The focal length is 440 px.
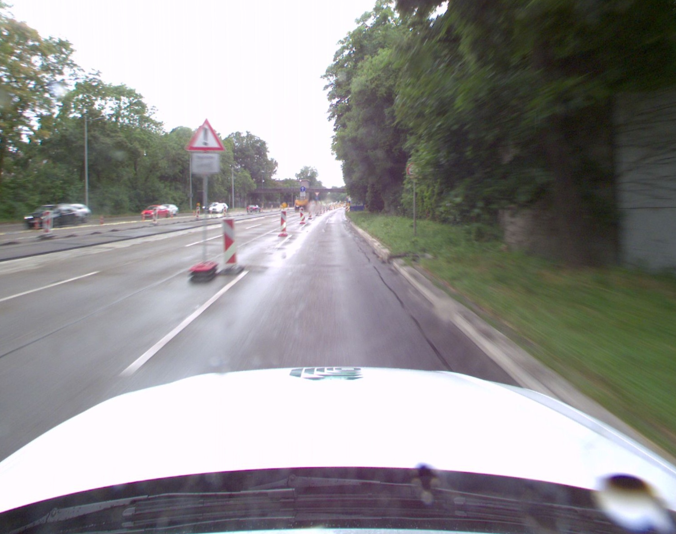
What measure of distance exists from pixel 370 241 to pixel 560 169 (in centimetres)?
988

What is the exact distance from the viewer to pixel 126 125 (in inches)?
1952

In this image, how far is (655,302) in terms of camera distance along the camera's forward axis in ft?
17.2

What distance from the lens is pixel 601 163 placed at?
8115mm

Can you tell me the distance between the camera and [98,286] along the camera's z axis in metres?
8.26

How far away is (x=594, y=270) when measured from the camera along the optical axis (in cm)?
679

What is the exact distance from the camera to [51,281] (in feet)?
28.5

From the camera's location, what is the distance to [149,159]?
57393 millimetres

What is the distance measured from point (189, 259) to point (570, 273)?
9350 millimetres

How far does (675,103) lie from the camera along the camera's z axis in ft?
24.5

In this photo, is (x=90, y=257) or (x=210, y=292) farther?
(x=90, y=257)

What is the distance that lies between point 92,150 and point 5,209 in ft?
42.6

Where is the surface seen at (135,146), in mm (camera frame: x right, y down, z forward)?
(-21780, -12756, 44596)

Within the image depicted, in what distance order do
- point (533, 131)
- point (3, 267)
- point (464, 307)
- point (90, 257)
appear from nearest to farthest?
point (464, 307), point (533, 131), point (3, 267), point (90, 257)

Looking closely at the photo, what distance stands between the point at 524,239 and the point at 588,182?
1.94 metres

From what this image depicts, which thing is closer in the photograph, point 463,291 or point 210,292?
point 463,291

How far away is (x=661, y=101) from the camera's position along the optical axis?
24.8 feet

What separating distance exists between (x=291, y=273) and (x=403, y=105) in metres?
4.29

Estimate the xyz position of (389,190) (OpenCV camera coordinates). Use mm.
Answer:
(3929, -5833, 33117)

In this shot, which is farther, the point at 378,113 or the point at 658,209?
the point at 378,113

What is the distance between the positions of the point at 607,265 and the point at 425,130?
3952mm

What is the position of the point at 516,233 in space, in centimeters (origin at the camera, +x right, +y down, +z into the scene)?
(415, -83, 1038)

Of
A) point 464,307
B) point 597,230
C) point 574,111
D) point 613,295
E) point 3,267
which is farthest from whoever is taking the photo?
point 3,267
